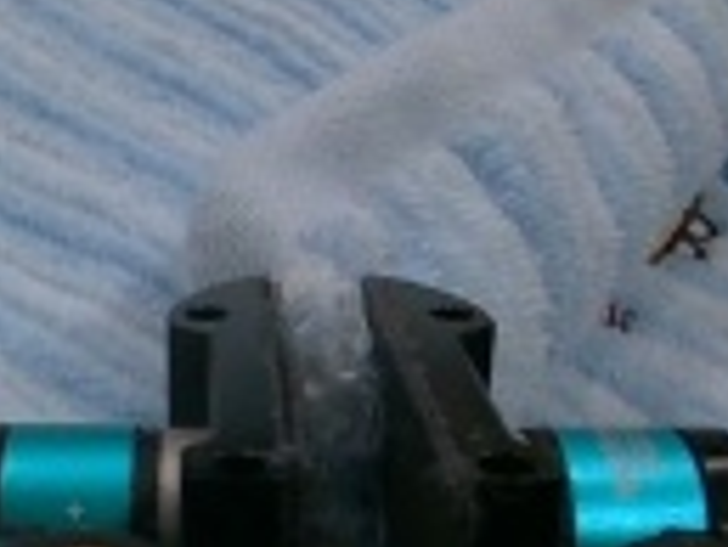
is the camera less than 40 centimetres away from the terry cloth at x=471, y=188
Yes.
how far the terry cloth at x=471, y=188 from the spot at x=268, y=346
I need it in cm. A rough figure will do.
That's roughly 7 centimetres.
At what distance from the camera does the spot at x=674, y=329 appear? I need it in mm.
The spot at x=674, y=329 sits about 186 millimetres away.
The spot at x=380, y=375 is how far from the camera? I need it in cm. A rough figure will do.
10 centimetres.
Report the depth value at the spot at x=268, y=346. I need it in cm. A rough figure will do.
It's about 9 centimetres away.
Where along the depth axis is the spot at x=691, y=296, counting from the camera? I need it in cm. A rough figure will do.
Its depth is about 19 centimetres.
